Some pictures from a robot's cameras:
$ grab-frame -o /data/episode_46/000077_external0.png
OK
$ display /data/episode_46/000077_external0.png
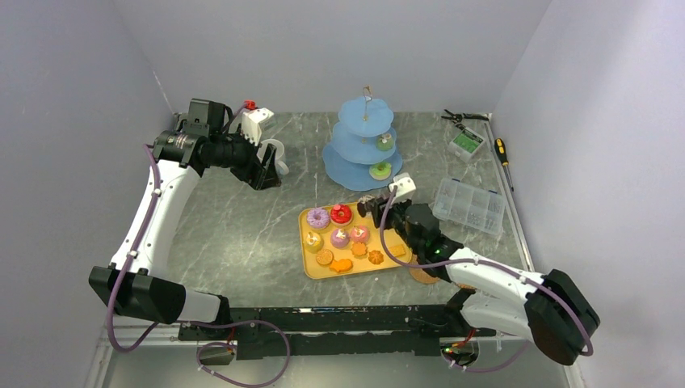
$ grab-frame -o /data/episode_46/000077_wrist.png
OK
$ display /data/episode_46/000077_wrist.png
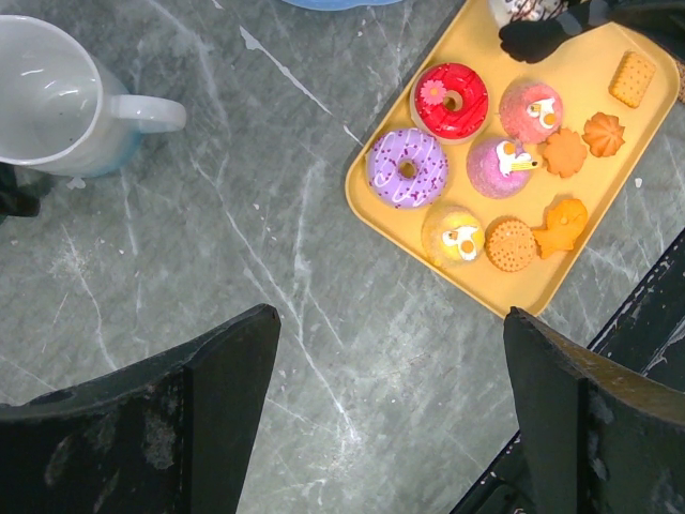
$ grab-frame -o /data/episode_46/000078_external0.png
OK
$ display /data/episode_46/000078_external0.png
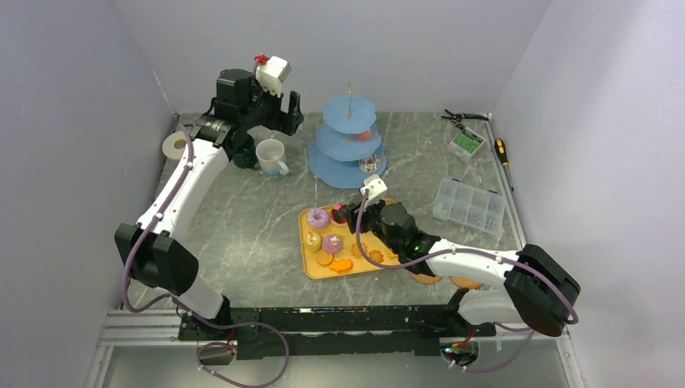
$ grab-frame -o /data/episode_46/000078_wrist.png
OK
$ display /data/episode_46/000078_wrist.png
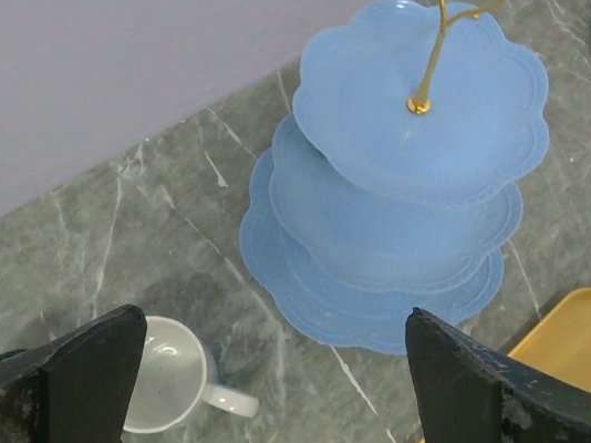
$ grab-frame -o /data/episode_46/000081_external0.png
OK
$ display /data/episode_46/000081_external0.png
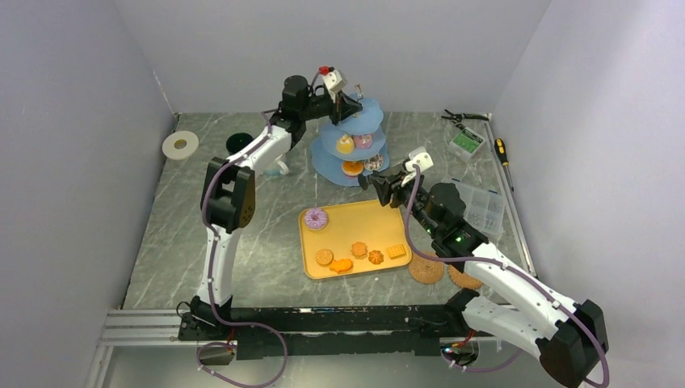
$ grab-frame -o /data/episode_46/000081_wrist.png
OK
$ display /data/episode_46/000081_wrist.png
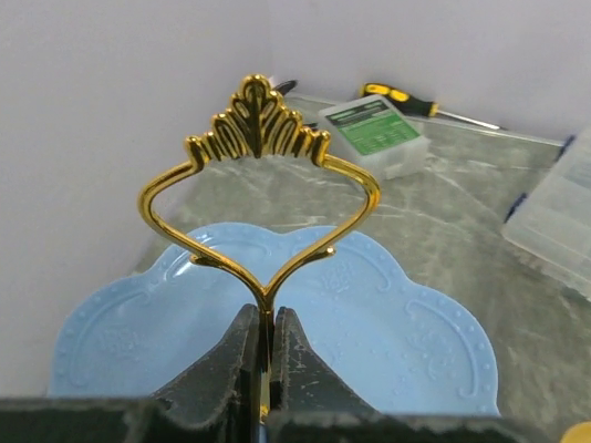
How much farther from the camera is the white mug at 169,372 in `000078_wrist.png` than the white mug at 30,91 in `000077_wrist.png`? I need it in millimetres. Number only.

92

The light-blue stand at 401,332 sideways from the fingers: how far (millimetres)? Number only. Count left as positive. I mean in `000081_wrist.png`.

-47

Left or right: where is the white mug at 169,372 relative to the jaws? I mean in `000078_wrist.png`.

left

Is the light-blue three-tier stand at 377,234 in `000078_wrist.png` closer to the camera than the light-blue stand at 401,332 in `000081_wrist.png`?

no

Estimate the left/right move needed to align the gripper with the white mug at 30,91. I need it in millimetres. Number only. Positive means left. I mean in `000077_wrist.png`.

268

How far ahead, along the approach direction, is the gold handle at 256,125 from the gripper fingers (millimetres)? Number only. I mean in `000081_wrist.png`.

7

